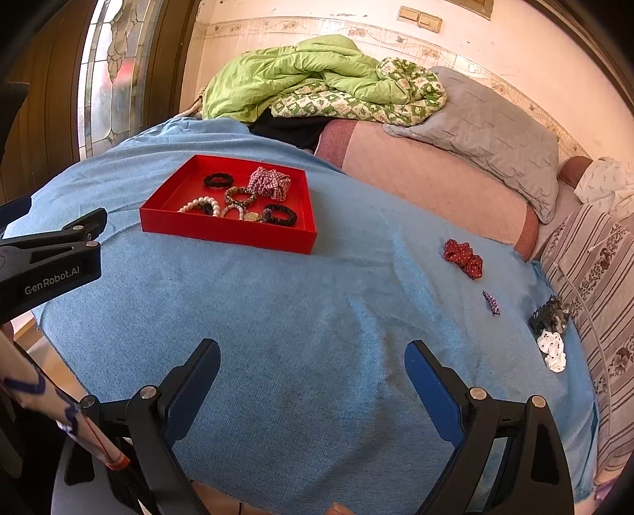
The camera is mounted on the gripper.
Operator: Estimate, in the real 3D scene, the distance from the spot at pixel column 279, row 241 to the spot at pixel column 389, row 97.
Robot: 58.4 cm
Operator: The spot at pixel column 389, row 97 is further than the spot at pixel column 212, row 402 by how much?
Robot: 38.6 cm
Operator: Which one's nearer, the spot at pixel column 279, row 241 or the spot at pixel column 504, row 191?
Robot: The spot at pixel column 279, row 241
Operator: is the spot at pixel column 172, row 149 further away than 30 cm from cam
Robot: Yes
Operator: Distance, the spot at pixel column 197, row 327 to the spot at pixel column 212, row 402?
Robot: 7.0 cm
